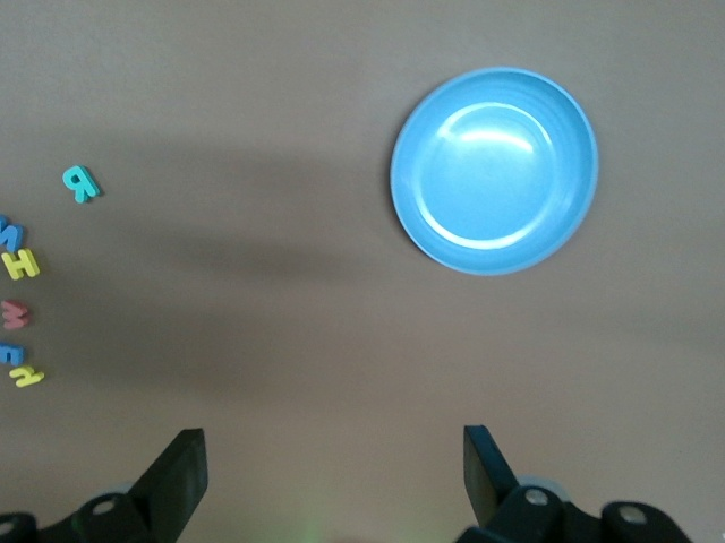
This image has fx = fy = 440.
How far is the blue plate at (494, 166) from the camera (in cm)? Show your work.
True size ~ 19.7 cm
Edge pixels: (494, 68), (494, 274)
Size in pixels = 274 - 68 = 206 px
Distance = focal length * true size / size in pixels = 440 * 19.7 / 206 = 42.1 cm
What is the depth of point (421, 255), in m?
0.475
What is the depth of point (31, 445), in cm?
58.0
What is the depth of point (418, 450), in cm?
55.7
